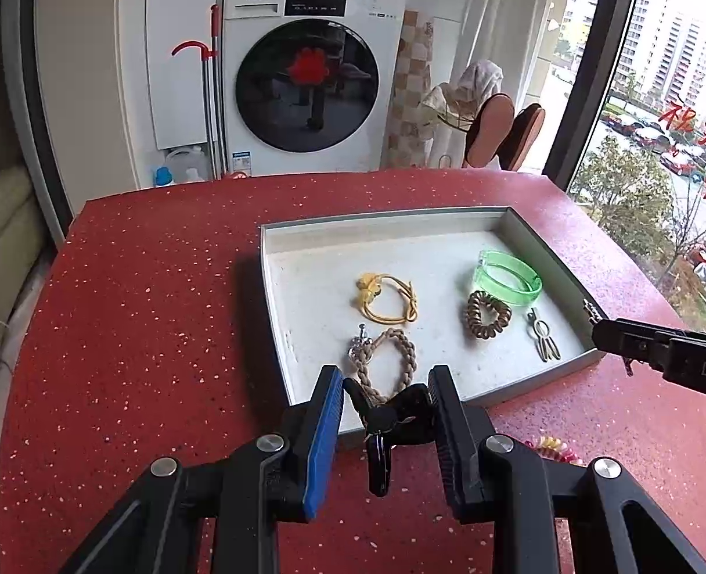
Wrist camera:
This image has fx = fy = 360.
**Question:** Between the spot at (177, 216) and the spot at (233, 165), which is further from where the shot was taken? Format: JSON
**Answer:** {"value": "spot at (233, 165)"}

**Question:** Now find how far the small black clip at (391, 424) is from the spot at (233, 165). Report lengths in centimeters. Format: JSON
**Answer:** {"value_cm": 129.4}

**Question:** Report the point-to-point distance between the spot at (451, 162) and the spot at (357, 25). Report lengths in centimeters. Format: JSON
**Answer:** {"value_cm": 65.9}

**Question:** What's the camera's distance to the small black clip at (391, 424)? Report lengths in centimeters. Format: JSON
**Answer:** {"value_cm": 11.0}

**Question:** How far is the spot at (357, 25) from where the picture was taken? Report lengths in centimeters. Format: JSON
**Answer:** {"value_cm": 94.6}

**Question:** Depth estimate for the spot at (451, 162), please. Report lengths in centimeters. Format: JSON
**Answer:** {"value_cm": 134.3}

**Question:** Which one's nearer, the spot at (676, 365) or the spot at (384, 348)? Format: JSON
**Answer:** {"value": "spot at (676, 365)"}

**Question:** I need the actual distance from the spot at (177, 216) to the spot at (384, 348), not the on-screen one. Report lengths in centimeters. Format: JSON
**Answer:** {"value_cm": 28.9}

